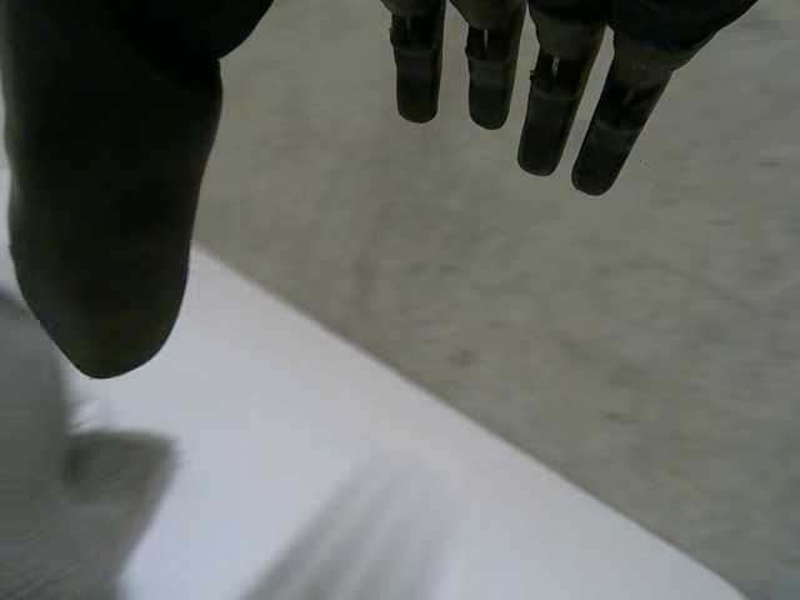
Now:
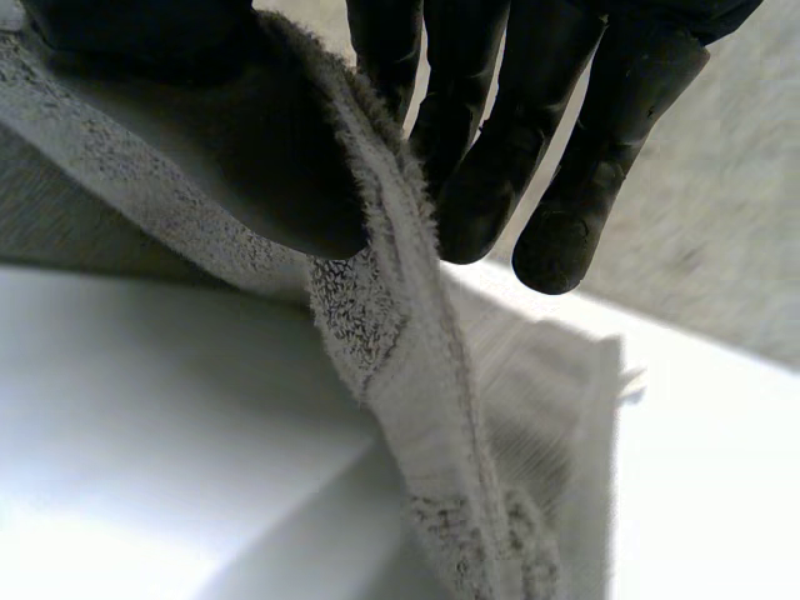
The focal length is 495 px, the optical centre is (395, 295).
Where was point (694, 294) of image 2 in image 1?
[465, 383]
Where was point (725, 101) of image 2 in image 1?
[502, 247]
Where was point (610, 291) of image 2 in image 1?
[408, 369]
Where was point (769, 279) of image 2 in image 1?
[513, 381]
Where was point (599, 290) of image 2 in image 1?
[400, 367]
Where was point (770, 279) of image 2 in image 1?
[514, 382]
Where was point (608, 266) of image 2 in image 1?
[409, 349]
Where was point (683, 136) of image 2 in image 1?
[473, 264]
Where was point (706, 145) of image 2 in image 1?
[487, 275]
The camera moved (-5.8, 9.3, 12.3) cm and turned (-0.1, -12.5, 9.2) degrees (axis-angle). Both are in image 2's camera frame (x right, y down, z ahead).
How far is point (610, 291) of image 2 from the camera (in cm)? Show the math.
In image 1: (408, 369)
Lens distortion: small
With the camera's turn undone = (408, 369) rotated by (0.1, 12.5, -9.2) degrees = (530, 359)
Shift in x = 530 - 610 = -80 px
Pixels from centre = 530 - 395 = 135 px
Depth = (focal length * move right - pixels from centre * move ahead) / shift = (495 * (-5.8) - 135 * 12.3) / (-80) = (-2871 - 1660.5) / (-80) = -4531.5 / (-80) = 56.6 cm
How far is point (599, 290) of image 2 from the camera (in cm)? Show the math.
In image 1: (400, 367)
Lens distortion: small
With the camera's turn undone = (400, 367) rotated by (0.1, 12.5, -9.2) degrees = (521, 358)
Shift in x = 521 - 599 = -78 px
Pixels from centre = 521 - 395 = 126 px
Depth = (focal length * move right - pixels from centre * move ahead) / shift = (495 * (-5.8) - 126 * 12.3) / (-78) = (-2871 - 1549.8) / (-78) = -4420.8 / (-78) = 56.7 cm
